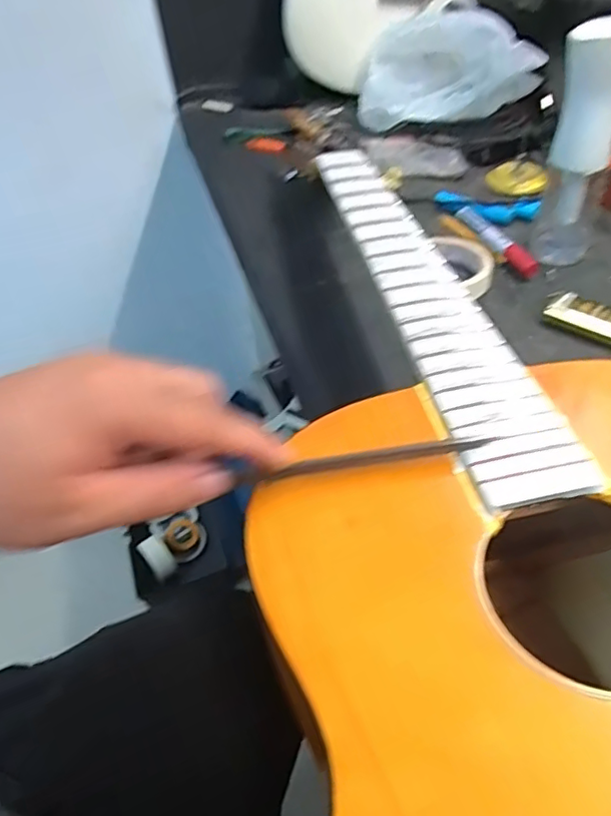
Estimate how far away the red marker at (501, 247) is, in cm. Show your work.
Edge pixels: (461, 208), (535, 274)
Real size across the view: about 10.2 cm
Size in pixels = sqrt((535 - 461)^2 + (274 - 208)^2) = 99 px
Focal length: about 580 px
Distance = focal length * real size / size in pixels = 580 * 10.2 / 99 = 59.8 cm
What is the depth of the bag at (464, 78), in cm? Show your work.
Edge pixels: (361, 83), (548, 57)
Real size across the view: about 24.9 cm
Size in pixels = sqrt((548 - 361)^2 + (83 - 57)^2) = 189 px
Distance = focal length * real size / size in pixels = 580 * 24.9 / 189 = 76.4 cm
